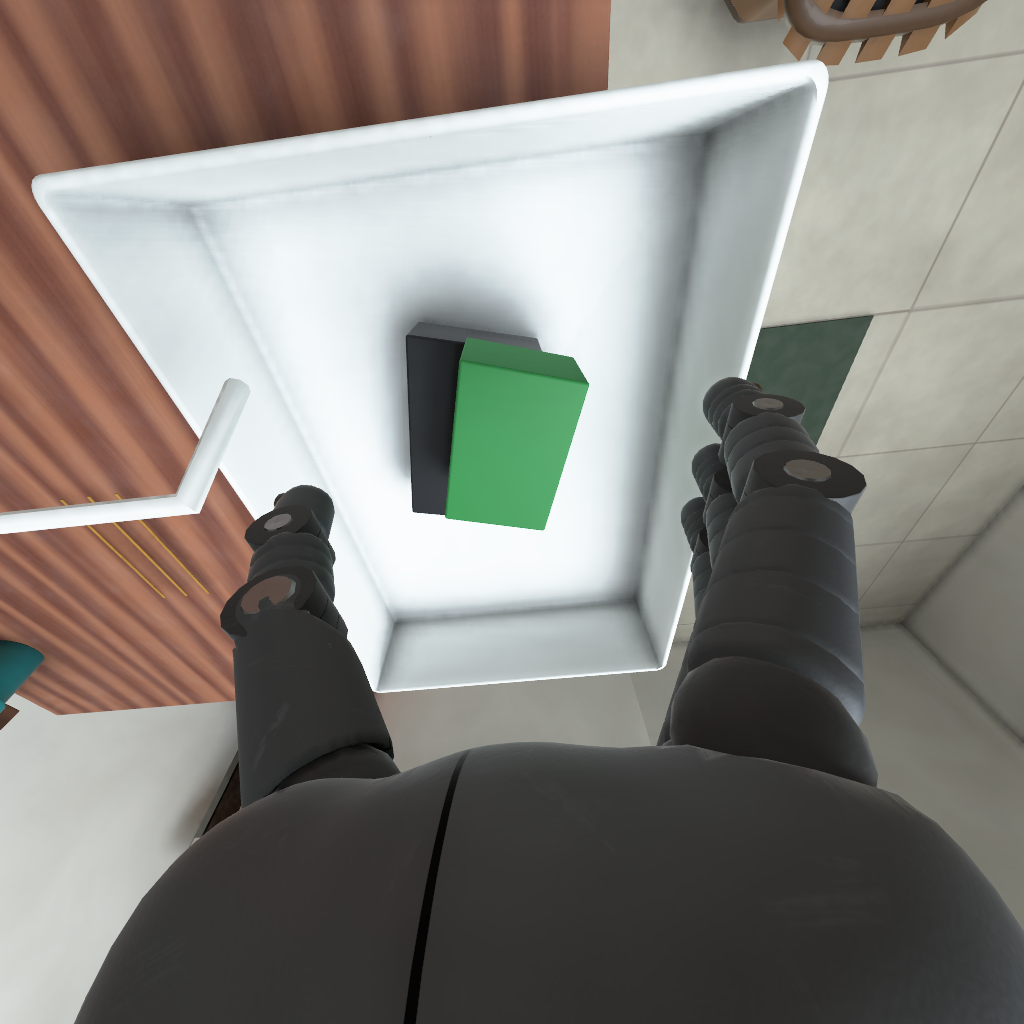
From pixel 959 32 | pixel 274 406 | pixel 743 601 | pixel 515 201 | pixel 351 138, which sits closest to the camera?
pixel 743 601

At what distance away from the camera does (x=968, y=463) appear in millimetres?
1285

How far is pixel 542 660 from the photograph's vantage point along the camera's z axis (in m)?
0.461

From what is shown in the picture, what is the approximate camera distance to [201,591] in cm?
49.4

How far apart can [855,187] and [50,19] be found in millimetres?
1289

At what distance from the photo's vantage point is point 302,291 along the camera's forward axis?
28.3cm

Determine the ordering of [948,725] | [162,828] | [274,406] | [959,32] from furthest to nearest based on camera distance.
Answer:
[948,725] → [162,828] → [959,32] → [274,406]

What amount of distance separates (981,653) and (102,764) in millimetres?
3089

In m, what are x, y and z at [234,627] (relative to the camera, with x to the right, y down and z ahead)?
(-0.061, 0.025, 0.081)

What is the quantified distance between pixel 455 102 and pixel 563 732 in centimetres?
146.4

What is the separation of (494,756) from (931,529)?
2.217 meters

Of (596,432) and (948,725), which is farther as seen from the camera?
(948,725)

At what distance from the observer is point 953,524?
145.9 cm

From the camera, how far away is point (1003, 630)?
4.754 ft

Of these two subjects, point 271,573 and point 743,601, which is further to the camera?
point 271,573

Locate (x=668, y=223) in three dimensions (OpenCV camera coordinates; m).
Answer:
(0.113, -0.208, 0.264)

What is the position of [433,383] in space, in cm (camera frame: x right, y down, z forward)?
(-6.0, -9.8, 27.9)

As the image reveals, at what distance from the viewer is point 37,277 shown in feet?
0.912

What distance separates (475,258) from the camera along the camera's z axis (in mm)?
273

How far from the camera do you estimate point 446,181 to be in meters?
0.247

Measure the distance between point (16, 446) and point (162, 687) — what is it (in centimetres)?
48.2

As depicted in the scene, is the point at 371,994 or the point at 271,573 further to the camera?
the point at 271,573

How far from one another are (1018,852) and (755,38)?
2396mm
